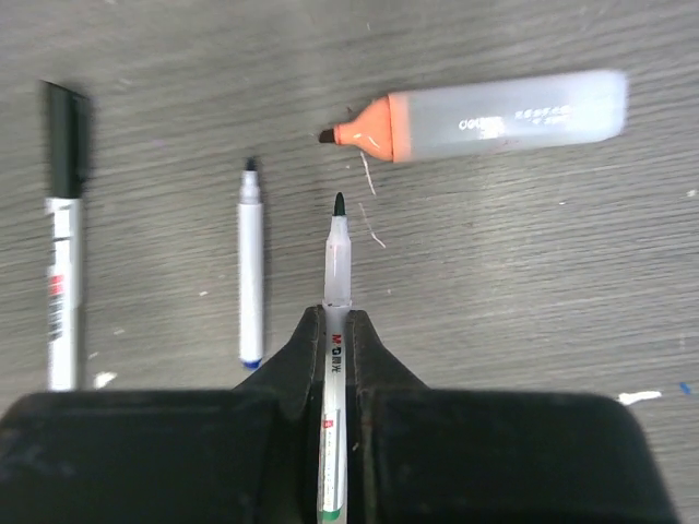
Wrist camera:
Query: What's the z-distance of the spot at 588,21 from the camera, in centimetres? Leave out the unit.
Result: 15
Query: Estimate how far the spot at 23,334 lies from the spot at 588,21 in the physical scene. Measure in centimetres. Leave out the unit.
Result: 26
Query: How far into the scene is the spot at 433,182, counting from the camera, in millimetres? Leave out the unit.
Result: 164
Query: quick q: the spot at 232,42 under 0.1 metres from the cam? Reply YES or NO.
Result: NO.
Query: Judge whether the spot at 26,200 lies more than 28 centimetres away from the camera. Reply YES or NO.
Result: NO.
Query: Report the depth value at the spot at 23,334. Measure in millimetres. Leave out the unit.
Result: 193
